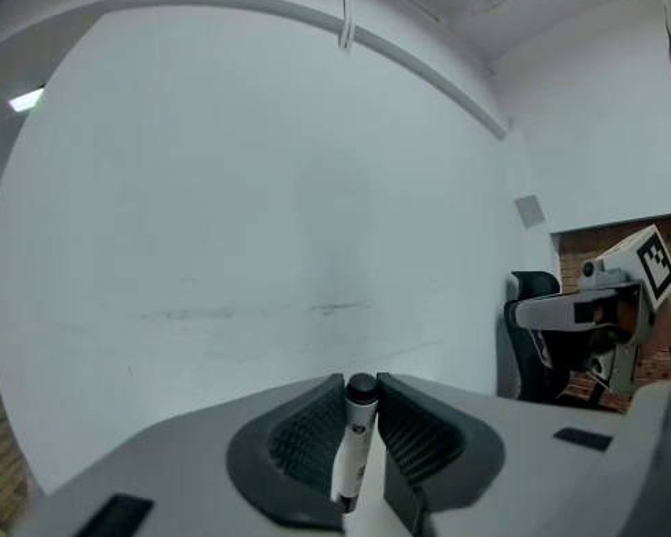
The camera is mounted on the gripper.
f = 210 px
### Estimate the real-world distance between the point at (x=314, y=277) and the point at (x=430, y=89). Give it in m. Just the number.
1.057

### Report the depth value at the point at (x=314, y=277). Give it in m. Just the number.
0.466

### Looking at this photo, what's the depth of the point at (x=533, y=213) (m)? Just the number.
0.941

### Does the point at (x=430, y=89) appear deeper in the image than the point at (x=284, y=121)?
Yes.

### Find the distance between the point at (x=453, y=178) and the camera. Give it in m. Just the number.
0.724

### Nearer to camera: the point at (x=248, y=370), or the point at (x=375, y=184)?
point at (x=248, y=370)

